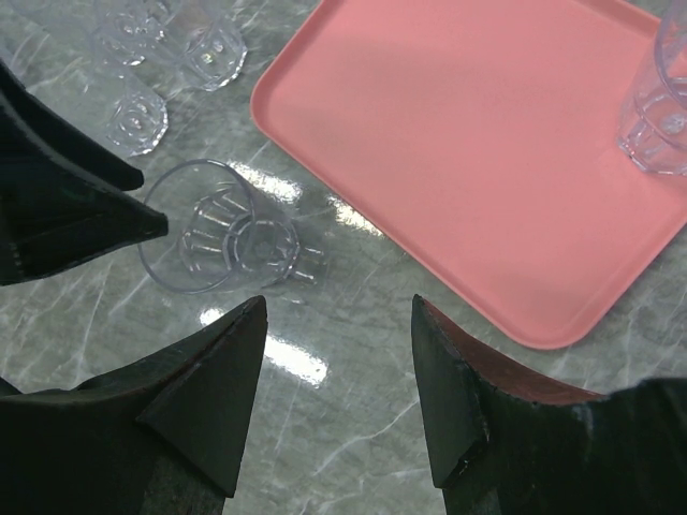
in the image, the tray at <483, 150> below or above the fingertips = Above.
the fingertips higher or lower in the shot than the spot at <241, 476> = Higher.
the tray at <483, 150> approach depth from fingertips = 16.9 cm.
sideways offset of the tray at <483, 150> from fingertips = Right by 9.8 cm.
